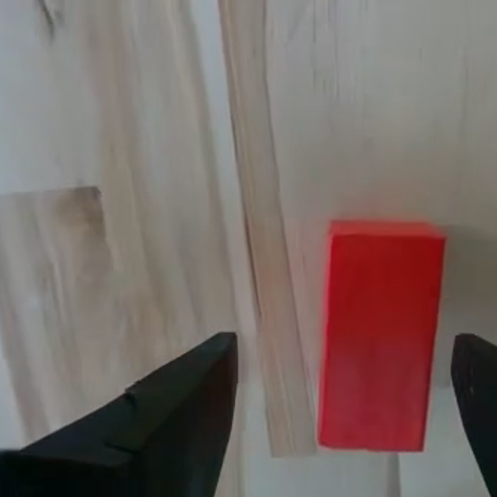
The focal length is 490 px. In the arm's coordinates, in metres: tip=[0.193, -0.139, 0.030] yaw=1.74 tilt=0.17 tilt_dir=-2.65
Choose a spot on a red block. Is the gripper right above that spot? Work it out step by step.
Red block: pixel (385, 264)
Where the gripper would land: (352, 335)
Error right in the picture ≈ 0.008 m
Error up in the picture ≈ 0.019 m
Picture right, in the arm's axes = (cos(yaw), sin(yaw)) = (cos(1.74), sin(1.74)) = (-0.168, 0.986)
Picture up, in the arm's axes = (-sin(yaw), cos(yaw)) = (-0.986, -0.168)
Move = error right × picture right + error up × picture up = 0.008 × (-0.168, 0.986) + 0.019 × (-0.986, -0.168) = (-0.020, 0.005) m
New position = tip + move = (0.193, -0.139) + (-0.020, 0.005) = (0.173, -0.134) m
Length of the move = √((-0.020)² + 0.005²) = 0.021 m
Lined up (within 0.02 m)? 0.021 ≥ 0.02, so no
